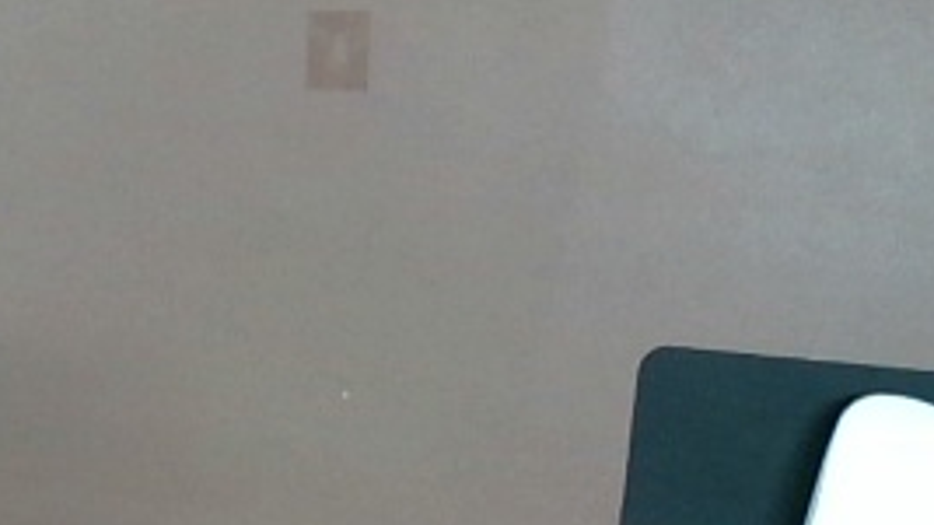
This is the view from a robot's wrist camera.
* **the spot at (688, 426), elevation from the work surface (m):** 0.00
